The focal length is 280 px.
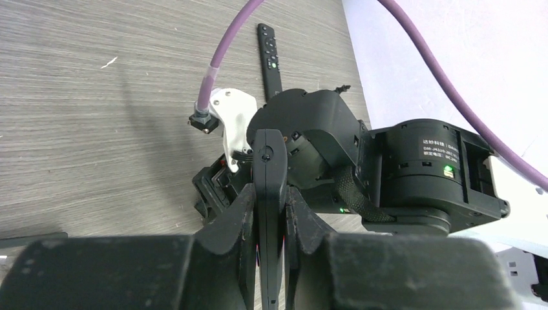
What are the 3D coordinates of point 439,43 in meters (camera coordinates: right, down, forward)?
(0.417, -0.282, 0.696)

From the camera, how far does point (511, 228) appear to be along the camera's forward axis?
0.189 meters

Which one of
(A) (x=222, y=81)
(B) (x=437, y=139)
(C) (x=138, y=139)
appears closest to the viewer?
(B) (x=437, y=139)

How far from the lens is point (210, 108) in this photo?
258 mm

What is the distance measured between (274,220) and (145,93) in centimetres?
29.8

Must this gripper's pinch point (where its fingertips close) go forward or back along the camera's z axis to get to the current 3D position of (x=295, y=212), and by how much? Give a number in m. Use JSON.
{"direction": "back", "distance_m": 0.049}

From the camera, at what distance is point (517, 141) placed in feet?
2.049

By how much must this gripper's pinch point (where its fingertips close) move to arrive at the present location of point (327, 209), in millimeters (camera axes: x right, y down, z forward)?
(48, 27, 86)

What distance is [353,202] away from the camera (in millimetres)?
203

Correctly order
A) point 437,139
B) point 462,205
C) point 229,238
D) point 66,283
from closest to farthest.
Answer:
point 66,283, point 229,238, point 462,205, point 437,139

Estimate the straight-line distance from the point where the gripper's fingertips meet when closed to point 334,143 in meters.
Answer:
0.055

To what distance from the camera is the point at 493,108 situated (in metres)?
0.644

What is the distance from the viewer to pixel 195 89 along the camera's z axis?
39.4cm

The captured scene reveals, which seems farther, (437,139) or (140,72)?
(140,72)

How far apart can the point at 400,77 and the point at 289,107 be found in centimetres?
68.6

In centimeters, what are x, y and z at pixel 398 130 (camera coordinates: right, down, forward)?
(9.5, -1.9, 21.3)

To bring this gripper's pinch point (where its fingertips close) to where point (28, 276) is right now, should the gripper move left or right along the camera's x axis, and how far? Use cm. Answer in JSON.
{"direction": "left", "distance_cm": 2.4}

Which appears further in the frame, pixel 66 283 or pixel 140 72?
pixel 140 72

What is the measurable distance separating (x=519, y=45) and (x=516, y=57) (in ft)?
0.083

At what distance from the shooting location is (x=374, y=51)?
31.41 inches

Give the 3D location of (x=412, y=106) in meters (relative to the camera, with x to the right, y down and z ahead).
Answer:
(0.374, -0.133, 0.748)

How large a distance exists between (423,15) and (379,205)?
716 millimetres

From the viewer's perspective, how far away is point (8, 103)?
24.6 centimetres

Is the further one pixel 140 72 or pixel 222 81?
pixel 222 81

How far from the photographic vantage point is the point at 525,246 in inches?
8.40

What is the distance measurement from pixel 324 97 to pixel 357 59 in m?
0.729

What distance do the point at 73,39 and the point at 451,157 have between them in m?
0.372
